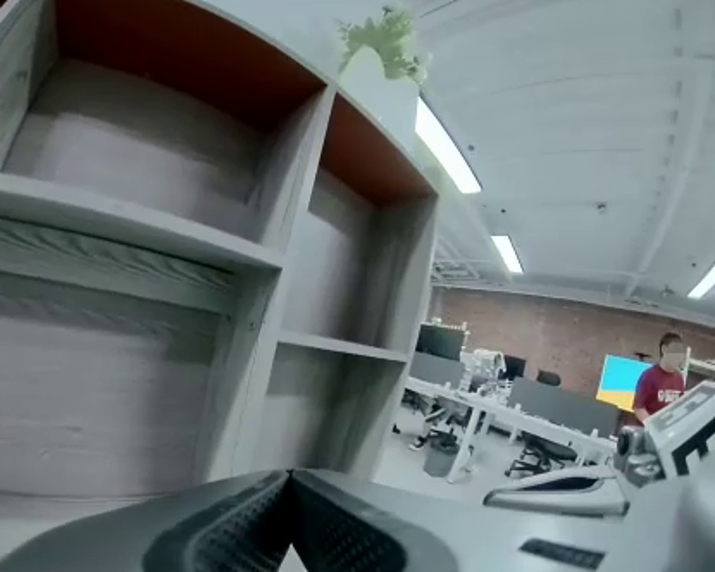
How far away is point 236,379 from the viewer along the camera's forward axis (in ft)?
0.750

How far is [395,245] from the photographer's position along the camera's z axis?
0.479 metres

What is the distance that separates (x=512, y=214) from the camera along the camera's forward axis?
3.154 m

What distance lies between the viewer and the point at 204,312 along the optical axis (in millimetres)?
283

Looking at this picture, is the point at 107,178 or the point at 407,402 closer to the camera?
the point at 107,178

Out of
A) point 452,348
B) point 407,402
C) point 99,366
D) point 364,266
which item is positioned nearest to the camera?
point 99,366

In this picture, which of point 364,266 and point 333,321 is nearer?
point 333,321

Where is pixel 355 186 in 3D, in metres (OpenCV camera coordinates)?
(0.001, -0.174, 0.468)

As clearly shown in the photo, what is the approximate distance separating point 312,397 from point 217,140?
16.68 inches

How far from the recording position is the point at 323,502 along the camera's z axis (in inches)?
2.64

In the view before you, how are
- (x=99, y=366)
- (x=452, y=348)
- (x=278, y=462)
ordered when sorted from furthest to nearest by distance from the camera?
(x=452, y=348) → (x=278, y=462) → (x=99, y=366)

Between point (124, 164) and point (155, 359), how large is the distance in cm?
23.4

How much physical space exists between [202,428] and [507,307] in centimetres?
516.6

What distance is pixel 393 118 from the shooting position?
588 millimetres

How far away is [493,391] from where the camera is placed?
85.19 inches

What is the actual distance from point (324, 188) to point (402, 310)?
23.5 cm

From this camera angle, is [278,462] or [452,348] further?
[452,348]

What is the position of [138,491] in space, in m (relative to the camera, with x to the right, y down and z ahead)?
(-0.278, 0.265, 0.190)

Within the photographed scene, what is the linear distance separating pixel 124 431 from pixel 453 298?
17.857 ft

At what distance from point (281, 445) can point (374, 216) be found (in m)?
0.459

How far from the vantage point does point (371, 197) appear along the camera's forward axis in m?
0.493

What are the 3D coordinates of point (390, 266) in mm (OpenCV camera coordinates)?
(57, -35, 474)

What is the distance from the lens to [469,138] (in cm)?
223.9
